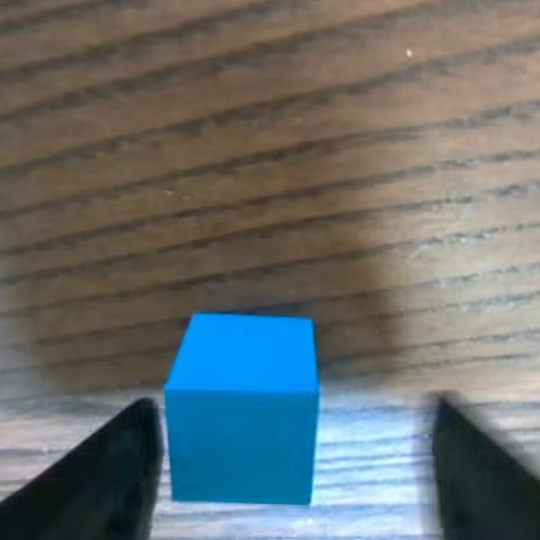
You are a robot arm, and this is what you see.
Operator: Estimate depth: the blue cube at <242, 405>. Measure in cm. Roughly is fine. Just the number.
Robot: 8
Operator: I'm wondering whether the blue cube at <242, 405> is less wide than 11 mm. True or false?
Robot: False
